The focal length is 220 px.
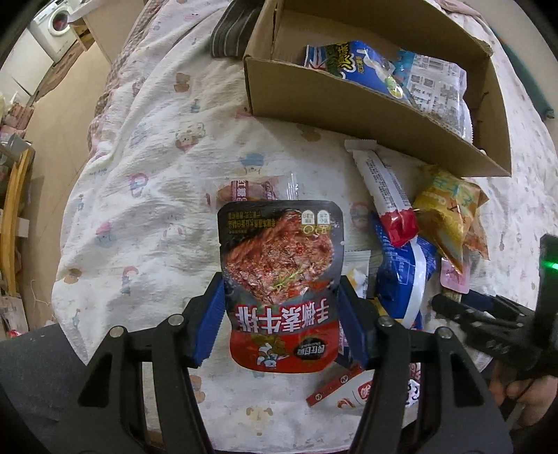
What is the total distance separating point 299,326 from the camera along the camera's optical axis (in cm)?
10.1

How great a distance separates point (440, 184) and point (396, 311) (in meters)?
0.120

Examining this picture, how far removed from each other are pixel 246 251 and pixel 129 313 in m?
0.129

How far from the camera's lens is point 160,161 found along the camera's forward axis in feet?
0.536

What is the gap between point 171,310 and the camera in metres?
0.145

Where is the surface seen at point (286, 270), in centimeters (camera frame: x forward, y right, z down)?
(10.3, 0.3, 2.2)

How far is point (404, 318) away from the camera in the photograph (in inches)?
4.69

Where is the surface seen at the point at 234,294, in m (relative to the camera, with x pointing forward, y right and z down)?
(0.105, -0.024, 0.036)

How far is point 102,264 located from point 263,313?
0.528 feet

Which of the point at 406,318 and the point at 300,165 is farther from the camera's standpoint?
the point at 300,165

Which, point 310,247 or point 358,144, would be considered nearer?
point 310,247

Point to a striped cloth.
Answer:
(231, 28)

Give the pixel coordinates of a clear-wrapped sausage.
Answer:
[244, 188]

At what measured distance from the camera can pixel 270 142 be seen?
0.574 feet

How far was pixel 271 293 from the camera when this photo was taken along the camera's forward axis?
10.2 centimetres

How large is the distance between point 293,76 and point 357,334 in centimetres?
14.0

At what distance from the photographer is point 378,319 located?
0.075 m

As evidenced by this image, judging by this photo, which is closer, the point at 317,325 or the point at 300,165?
the point at 317,325

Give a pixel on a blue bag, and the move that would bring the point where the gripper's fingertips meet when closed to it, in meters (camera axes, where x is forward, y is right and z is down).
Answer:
(352, 66), offset (0.006, 0.060, -0.166)

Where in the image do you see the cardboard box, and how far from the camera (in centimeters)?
(348, 104), 13.1 centimeters

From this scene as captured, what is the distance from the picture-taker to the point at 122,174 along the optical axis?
0.165m
